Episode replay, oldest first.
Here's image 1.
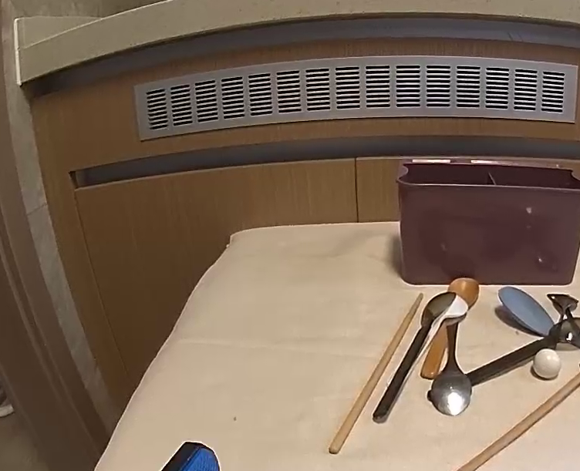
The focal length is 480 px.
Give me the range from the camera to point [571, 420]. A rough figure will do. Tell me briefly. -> The photo places point [571, 420] at a depth of 0.25 meters.
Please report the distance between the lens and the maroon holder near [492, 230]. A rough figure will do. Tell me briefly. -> The depth of the maroon holder near [492, 230] is 0.41 meters.
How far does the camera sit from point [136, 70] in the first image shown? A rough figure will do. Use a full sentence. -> Seen from the camera, point [136, 70] in the first image shown lies at a depth of 0.62 meters.
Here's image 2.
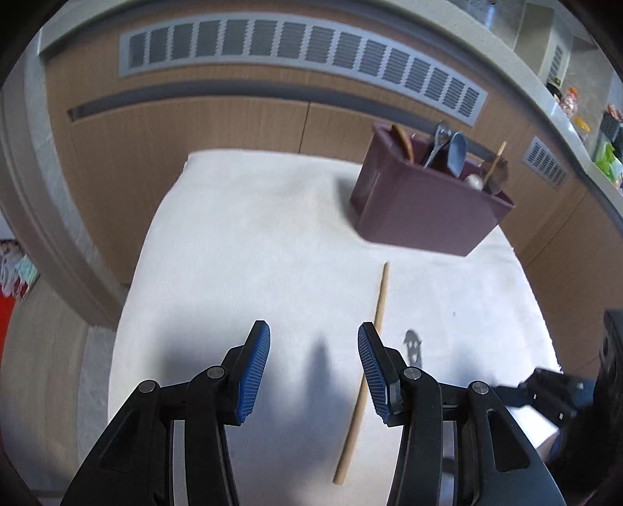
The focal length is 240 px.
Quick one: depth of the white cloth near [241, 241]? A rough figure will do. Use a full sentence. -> The distance between the lens and the white cloth near [241, 241] is 0.22 meters.
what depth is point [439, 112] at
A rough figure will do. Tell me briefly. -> The z-distance from the camera to point [439, 112] is 0.30 meters.
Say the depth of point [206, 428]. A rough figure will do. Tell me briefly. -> Measured from the camera, point [206, 428] is 0.05 meters away.
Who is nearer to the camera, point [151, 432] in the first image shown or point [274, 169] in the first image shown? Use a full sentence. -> Point [151, 432] in the first image shown and point [274, 169] in the first image shown differ in depth, and the closer of them is point [151, 432] in the first image shown.
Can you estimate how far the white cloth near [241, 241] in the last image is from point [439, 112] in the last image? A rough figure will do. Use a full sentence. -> The direct distance between point [439, 112] in the last image and the white cloth near [241, 241] in the last image works out to 0.37 meters.
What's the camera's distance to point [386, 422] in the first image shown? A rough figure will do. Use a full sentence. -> The camera depth at point [386, 422] in the first image shown is 0.29 meters.
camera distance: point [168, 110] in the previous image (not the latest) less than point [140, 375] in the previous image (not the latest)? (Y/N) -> Y
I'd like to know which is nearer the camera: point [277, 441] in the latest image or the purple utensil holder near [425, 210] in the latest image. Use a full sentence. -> Of point [277, 441] in the latest image and the purple utensil holder near [425, 210] in the latest image, nearest the camera position is point [277, 441] in the latest image.
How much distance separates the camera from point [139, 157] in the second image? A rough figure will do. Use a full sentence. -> Point [139, 157] in the second image lies at roughly 0.30 meters from the camera.
